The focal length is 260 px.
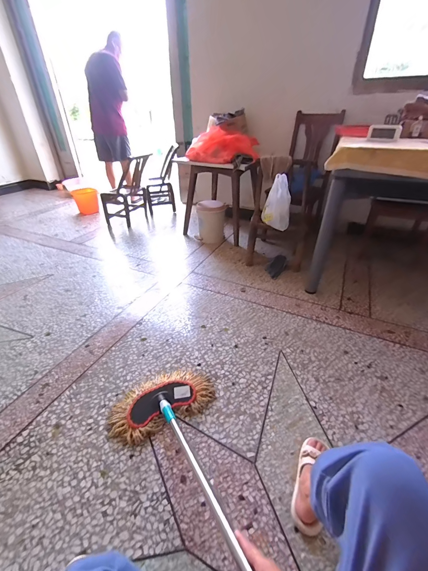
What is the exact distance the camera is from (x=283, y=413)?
95.4 cm

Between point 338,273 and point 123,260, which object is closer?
point 338,273

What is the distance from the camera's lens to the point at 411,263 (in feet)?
6.043

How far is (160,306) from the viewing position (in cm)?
147.8

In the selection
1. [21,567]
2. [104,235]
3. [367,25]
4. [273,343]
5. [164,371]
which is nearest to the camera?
[21,567]

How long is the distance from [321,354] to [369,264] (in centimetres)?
111.2

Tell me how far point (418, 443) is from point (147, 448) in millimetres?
908

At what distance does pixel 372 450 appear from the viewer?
458 millimetres

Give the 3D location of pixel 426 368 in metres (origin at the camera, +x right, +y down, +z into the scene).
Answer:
(0.917, 0.359, 1.114)

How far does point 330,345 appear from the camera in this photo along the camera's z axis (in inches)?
48.09

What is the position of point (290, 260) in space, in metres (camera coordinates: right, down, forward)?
(0.556, -0.179, 1.863)

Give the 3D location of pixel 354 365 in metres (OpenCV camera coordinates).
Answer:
(0.618, 0.351, 1.135)

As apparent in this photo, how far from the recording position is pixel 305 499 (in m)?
0.688

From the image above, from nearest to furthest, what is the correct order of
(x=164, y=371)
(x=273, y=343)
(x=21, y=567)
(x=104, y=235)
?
1. (x=21, y=567)
2. (x=164, y=371)
3. (x=273, y=343)
4. (x=104, y=235)

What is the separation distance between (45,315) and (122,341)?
0.545m

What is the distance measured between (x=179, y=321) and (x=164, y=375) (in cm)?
35.8

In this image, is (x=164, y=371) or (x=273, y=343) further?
(x=273, y=343)

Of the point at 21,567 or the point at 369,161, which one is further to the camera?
the point at 369,161

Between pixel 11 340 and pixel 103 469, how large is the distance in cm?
86.7

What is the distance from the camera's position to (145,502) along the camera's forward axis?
740mm

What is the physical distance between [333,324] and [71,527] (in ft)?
4.250

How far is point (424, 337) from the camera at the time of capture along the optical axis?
49.84 inches

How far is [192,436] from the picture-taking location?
0.883 metres
